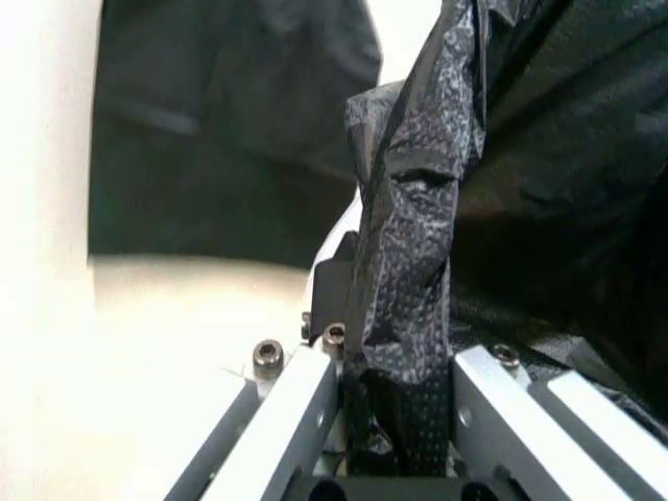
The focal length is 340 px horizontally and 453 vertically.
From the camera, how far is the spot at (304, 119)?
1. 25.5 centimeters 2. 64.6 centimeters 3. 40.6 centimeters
3. 40.6 centimeters

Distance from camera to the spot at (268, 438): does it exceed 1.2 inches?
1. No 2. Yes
2. Yes

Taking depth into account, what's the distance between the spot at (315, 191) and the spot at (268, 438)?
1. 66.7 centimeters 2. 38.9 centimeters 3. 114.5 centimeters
2. 38.9 centimeters

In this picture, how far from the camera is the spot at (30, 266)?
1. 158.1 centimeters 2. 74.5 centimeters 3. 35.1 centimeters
3. 35.1 centimeters

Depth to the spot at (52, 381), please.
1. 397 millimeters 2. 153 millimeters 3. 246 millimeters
1. 397 millimeters

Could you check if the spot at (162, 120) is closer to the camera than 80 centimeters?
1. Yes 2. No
1. Yes

